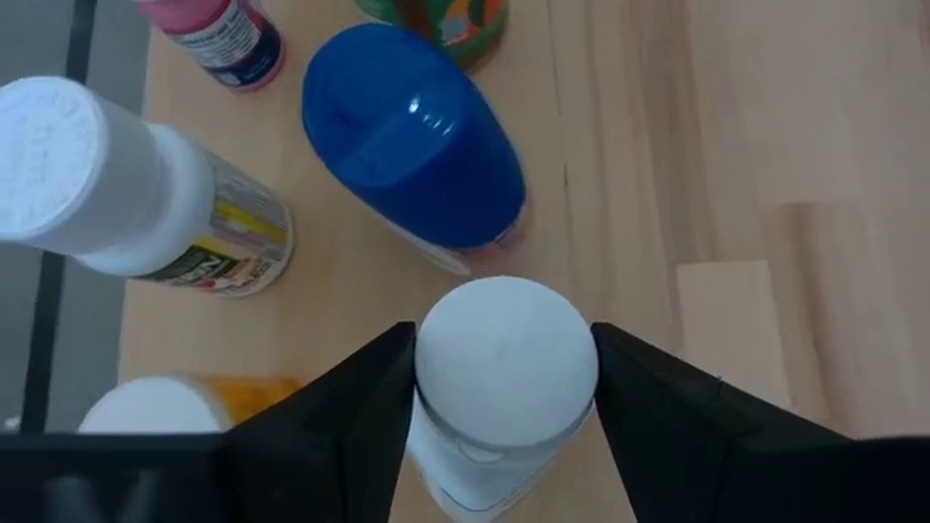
Suppose the blue-capped bottle at (404,132) gets towed away from the white bottle at (121,198). Which side of the blue-capped bottle at (404,132) is at the front, left or right?
Right
Swinging the camera left or right: which one points it more at the white bottle at (121,198)?
Left
